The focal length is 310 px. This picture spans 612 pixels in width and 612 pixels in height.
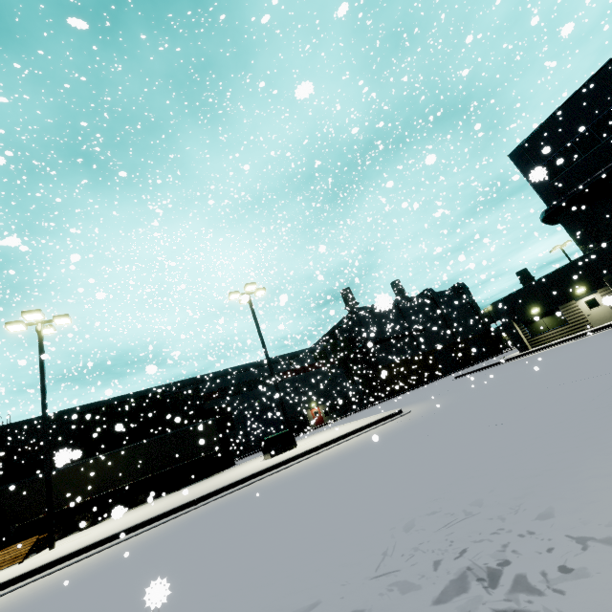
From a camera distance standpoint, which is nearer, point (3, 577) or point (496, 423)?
point (496, 423)

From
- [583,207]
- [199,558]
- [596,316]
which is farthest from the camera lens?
[596,316]

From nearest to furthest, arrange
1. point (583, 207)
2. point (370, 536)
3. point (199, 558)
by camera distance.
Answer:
point (370, 536), point (199, 558), point (583, 207)

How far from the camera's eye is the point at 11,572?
376 inches

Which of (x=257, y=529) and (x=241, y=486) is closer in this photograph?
(x=257, y=529)

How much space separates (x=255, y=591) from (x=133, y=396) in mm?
38832

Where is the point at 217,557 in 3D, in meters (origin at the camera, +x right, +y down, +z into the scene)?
(-1.27, 3.60, 4.39)

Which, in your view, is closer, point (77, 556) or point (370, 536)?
point (370, 536)

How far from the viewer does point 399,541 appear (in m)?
2.85

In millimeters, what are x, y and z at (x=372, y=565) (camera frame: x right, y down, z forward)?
(571, 2229, 2627)

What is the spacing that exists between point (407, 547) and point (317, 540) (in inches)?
53.5

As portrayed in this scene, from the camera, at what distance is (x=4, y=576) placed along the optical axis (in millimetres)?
9336

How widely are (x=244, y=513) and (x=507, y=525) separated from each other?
5721 mm

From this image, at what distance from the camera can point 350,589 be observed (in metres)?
2.41

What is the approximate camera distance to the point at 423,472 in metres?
4.66

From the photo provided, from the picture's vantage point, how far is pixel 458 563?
223 cm

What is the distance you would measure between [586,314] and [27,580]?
3266 cm

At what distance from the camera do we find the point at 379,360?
5081 centimetres

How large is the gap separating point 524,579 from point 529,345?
3059 centimetres

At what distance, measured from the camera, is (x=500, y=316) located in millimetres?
28109

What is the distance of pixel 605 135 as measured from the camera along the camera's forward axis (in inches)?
802

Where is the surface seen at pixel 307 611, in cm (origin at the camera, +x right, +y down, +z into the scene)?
(1, 234, 234)

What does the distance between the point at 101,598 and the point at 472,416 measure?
8075mm
